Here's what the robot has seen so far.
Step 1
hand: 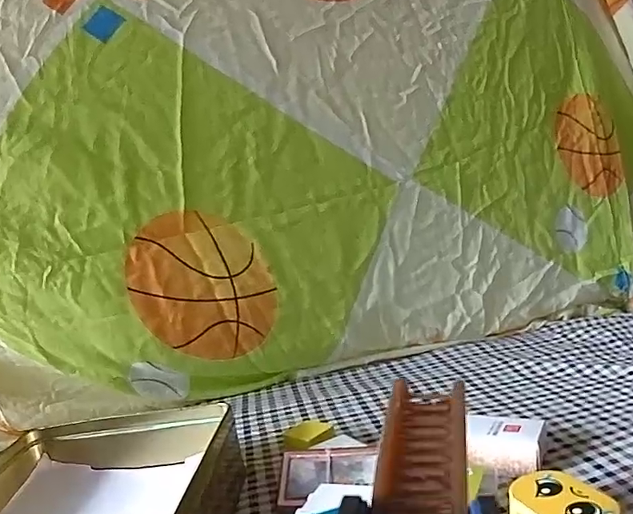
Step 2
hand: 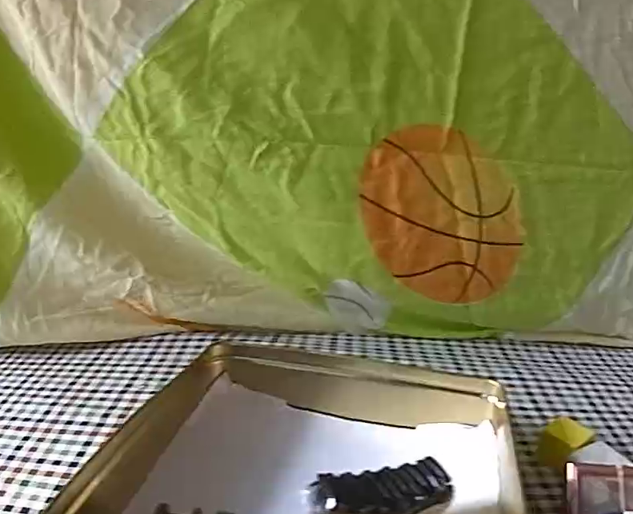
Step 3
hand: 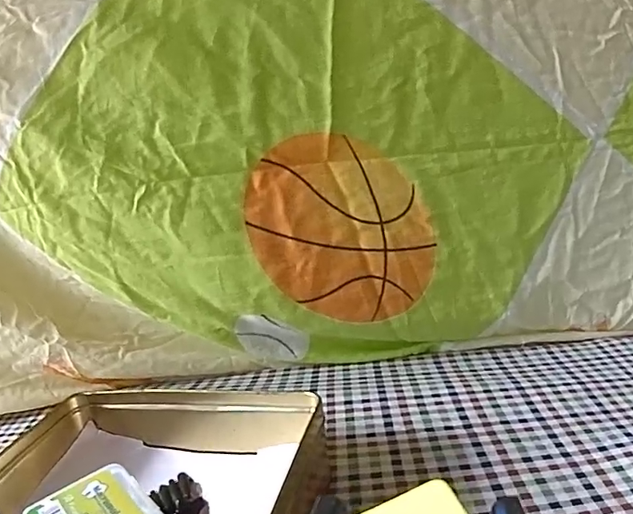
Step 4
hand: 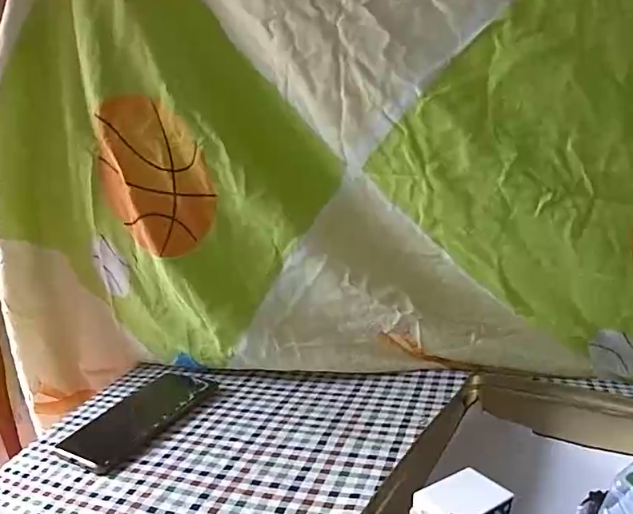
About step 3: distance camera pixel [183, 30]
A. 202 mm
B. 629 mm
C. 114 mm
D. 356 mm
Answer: D
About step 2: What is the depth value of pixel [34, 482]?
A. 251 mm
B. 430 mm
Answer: A
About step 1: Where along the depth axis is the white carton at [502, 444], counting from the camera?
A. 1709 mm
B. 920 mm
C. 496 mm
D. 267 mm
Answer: D
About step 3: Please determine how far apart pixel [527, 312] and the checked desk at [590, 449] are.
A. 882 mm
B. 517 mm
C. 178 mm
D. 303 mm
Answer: C
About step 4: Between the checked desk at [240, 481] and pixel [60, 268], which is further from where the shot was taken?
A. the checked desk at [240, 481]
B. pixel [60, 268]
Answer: B
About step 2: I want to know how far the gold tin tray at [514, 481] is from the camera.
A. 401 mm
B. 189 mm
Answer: B
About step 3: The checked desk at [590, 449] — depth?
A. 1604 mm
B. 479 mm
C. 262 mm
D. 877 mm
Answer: C
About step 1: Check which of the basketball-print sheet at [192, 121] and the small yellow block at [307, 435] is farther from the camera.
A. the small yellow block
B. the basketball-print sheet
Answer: B
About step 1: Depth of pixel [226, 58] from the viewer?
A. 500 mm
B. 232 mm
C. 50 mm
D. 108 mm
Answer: A
